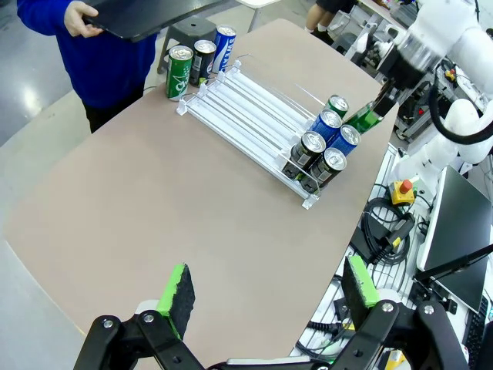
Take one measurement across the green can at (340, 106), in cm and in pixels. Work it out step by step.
True span ~ 4.9 cm
Opposite edges: (328, 99), (347, 111)
Apparent span = sqrt((347 - 328)**2 + (111 - 99)**2) = 22 px
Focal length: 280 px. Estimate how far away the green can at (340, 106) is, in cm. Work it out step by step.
Distance = focal length * true span / apparent span = 280 * 4.9 / 22 = 62.4 cm
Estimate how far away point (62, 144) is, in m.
1.401
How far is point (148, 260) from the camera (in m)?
0.466
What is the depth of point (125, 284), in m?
0.435
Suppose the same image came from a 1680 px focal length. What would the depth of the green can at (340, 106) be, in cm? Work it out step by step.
Distance = focal length * true span / apparent span = 1680 * 4.9 / 22 = 374.2 cm
